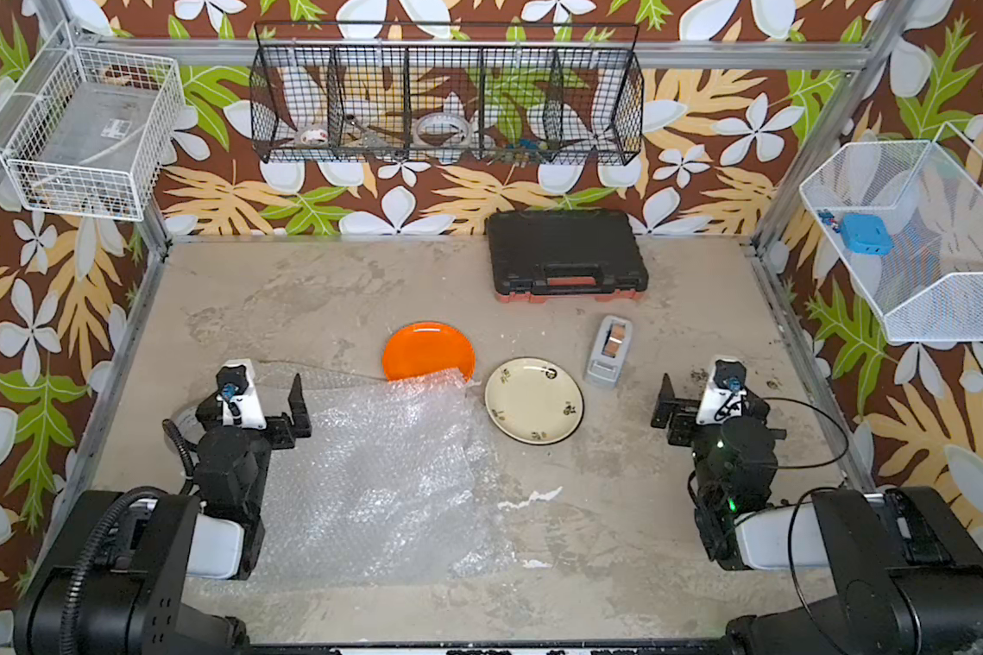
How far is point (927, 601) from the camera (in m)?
0.44
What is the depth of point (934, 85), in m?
0.85
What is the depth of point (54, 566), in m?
0.46
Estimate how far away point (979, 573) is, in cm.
46.1
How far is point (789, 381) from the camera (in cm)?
104.0
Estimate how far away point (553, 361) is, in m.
1.03
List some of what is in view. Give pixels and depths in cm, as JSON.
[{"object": "black wire basket", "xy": [335, 93], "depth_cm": 98.2}, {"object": "black tool case", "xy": [535, 255], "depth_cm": 117.6}, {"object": "blue small object", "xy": [869, 233], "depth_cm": 87.4}]
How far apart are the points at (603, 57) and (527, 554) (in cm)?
71.9
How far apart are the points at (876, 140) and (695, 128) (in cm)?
26.0
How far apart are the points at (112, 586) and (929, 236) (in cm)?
101.9
